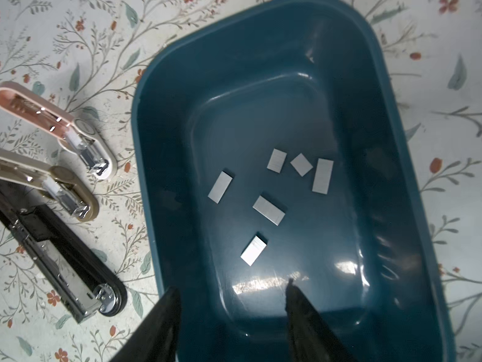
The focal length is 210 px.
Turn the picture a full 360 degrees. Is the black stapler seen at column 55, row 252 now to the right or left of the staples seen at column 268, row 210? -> left
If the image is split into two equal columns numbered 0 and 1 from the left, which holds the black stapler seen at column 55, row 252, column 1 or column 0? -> column 0
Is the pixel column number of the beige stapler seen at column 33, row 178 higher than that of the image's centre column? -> no
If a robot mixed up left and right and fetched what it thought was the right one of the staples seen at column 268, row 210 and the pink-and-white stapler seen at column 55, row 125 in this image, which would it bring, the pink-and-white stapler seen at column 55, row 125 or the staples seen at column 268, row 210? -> the pink-and-white stapler
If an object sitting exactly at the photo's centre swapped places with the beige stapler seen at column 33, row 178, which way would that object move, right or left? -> left
